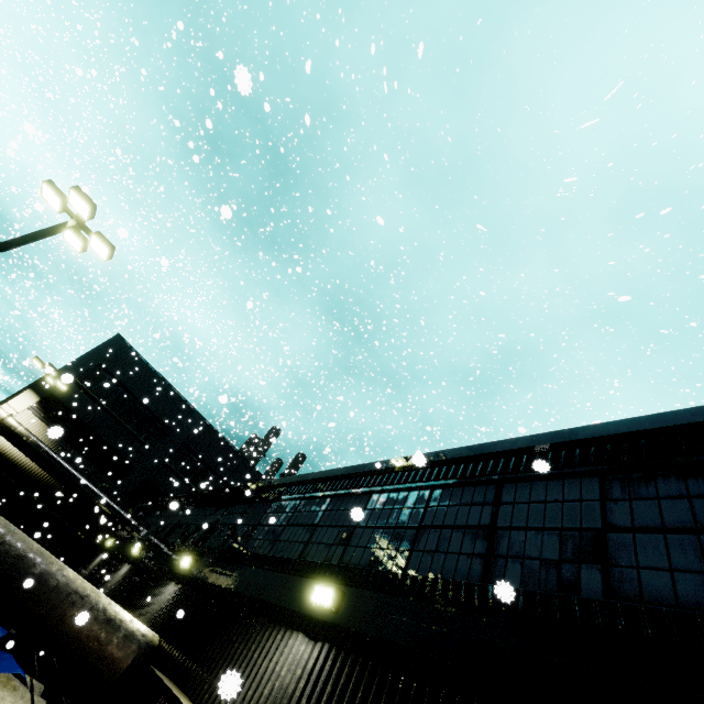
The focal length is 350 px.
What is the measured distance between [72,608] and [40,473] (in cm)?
1980

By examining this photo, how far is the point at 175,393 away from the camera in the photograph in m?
27.3

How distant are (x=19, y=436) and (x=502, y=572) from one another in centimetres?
2596

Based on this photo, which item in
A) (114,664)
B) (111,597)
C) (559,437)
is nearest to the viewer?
(559,437)

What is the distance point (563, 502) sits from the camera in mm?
4109

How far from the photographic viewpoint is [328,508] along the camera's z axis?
24.1 feet

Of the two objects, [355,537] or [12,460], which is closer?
[355,537]

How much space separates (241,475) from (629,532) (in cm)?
2886

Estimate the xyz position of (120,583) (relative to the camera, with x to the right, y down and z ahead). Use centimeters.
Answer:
(-787, 787, 1196)

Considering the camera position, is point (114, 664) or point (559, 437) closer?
point (559, 437)

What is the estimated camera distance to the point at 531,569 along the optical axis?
376cm

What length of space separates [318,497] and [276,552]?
1.36 meters

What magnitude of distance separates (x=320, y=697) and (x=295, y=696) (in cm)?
44

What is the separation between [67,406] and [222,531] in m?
19.6

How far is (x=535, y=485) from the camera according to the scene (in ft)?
14.9

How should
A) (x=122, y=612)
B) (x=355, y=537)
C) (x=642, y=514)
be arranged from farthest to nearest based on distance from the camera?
(x=122, y=612) > (x=355, y=537) > (x=642, y=514)

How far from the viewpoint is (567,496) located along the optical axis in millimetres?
4133

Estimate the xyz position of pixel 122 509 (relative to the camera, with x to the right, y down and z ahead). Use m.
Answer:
(-14.27, 9.82, 21.91)

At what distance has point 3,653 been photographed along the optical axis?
8.23m

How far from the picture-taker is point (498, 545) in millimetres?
4219

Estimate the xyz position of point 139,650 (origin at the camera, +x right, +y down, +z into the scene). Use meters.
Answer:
(-4.19, 5.88, 6.93)

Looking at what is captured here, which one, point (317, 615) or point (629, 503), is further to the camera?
point (317, 615)

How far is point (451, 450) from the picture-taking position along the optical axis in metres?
5.70
